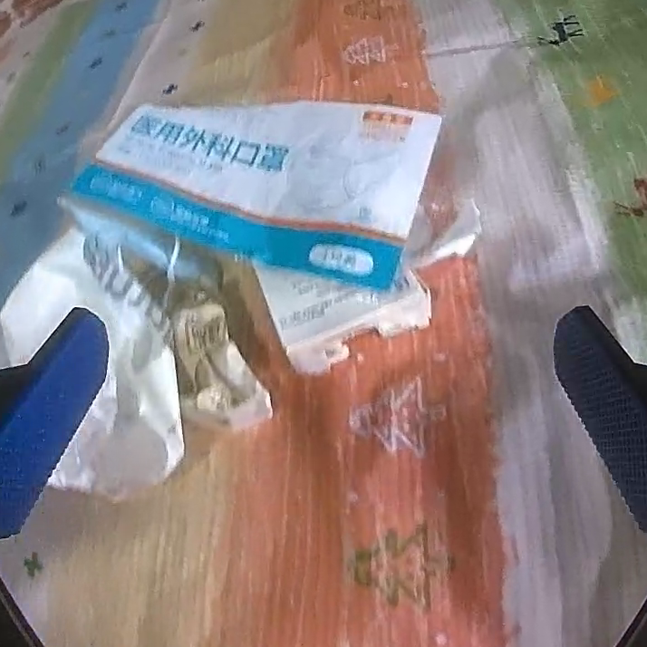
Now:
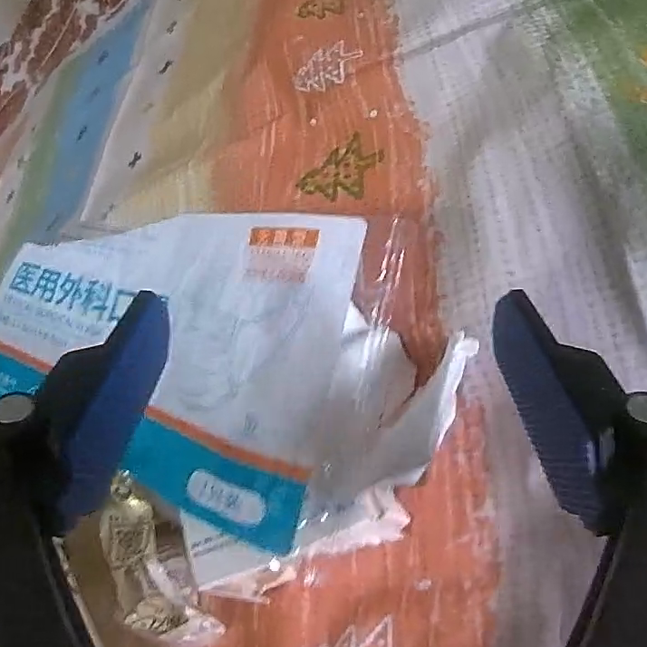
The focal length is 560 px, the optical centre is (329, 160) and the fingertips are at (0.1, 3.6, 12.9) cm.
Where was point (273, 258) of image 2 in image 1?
[380, 129]
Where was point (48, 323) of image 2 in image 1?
[171, 157]
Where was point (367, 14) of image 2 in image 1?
[400, 24]
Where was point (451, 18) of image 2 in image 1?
[465, 40]
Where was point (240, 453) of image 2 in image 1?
[356, 229]
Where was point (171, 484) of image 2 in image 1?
[293, 256]
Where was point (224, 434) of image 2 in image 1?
[342, 220]
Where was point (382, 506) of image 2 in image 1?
[424, 292]
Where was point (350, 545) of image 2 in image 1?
[393, 327]
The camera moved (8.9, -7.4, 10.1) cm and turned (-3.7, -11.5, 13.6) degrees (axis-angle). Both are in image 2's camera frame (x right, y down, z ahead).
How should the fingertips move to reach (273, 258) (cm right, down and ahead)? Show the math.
Same point in image 1: (380, 129)
Lens distortion: small
With the camera's turn undone = (380, 129) rotated by (3.7, 11.5, -13.6) degrees = (483, 66)
Disparity in x = 483 - 273 = 210 px
Pixels from centre = 483 - 329 = 154 px
Depth = (focal length * move right - pixels from centre * move ahead) / disparity = (560 * 8.9 - 154 * 10.1) / 210 = (4984 - 1555.4) / 210 = 3428.6 / 210 = 16.3 cm
Right of the camera = (x - centre x) * depth / focal length = (273 - 329) * 16.3 / 560 = -1.6 cm
Down from the camera = (y - centre y) * depth / focal length = (258 - 160) * 16.3 / 560 = 2.9 cm
Offset = (right, down, depth) - fingertips = (-1.6, 2.9, 16.3) - (0.1, 3.6, 12.9) = (-1.7, -0.7, 3.4) cm
If I closed now, would that point be between the fingertips? no
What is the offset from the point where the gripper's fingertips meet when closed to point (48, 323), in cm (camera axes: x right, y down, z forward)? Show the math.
Same point in image 1: (171, 157)
Lens distortion: too large to triangulate
Depth by eye: about 19.9 cm
Right of the camera: about -11.4 cm
Down from the camera: about 6.6 cm
Offset = (right, down, depth) - fingertips = (-11.4, 6.6, 19.9) - (0.1, 3.6, 12.9) = (-11.5, 3.0, 7.0) cm
If I closed now, would that point be between the fingertips? no
